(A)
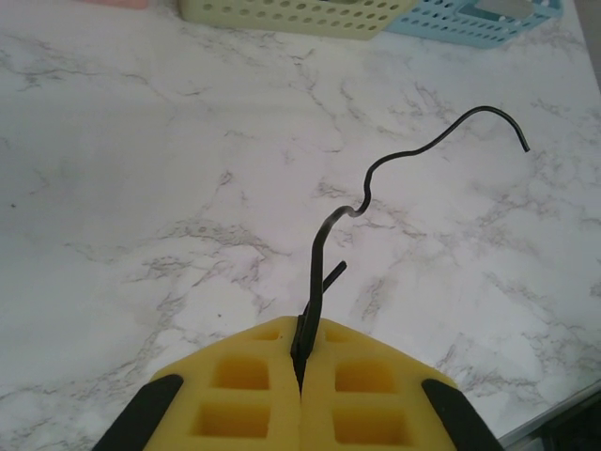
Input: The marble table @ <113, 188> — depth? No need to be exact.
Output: Its depth is about 247 millimeters.
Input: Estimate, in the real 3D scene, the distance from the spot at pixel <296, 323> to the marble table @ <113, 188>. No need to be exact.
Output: It comes to 208 millimeters.
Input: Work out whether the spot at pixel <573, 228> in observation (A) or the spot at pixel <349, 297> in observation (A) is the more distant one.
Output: It would be the spot at pixel <573, 228> in observation (A).
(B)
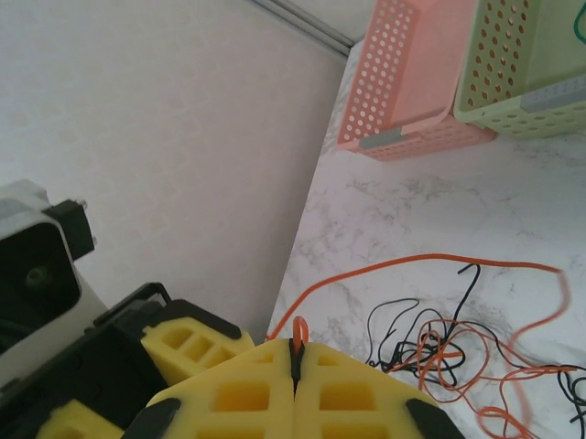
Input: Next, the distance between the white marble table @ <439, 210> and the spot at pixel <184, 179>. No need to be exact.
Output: 487 millimeters or so.
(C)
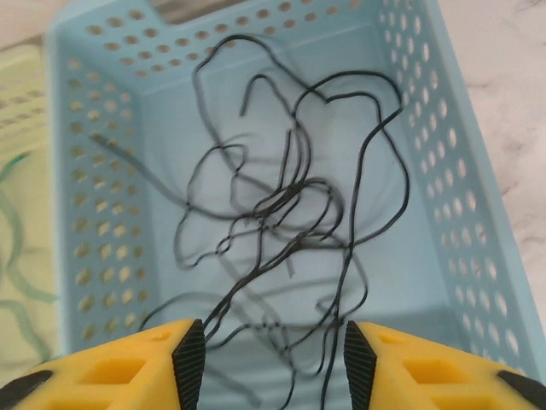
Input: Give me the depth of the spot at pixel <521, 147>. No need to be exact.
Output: Approximately 207 millimeters.
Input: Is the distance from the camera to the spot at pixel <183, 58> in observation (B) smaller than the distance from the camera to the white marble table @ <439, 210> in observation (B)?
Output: nope
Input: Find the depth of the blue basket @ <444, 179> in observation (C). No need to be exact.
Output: About 170 millimeters from the camera.
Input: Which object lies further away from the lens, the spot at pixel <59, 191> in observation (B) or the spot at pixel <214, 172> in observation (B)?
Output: The spot at pixel <214, 172> in observation (B) is deeper.
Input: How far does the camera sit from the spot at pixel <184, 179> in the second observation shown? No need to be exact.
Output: Approximately 713 millimeters.
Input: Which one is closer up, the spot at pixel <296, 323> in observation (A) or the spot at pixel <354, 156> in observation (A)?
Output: The spot at pixel <296, 323> in observation (A) is the nearer one.
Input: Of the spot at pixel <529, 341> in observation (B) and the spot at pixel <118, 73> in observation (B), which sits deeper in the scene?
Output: The spot at pixel <118, 73> in observation (B), I'd say.
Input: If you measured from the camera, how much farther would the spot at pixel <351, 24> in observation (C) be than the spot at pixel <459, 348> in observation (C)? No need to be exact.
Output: By about 37 millimeters.
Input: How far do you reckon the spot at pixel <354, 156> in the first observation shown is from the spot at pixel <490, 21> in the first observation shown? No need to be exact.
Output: Looks like 228 millimeters.
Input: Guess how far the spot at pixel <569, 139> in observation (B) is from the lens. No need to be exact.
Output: 318 millimeters or so.
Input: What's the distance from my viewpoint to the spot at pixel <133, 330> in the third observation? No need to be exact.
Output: Somewhere near 212 millimeters.
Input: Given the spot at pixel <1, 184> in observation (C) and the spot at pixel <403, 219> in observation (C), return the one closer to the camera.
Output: The spot at pixel <403, 219> in observation (C) is in front.
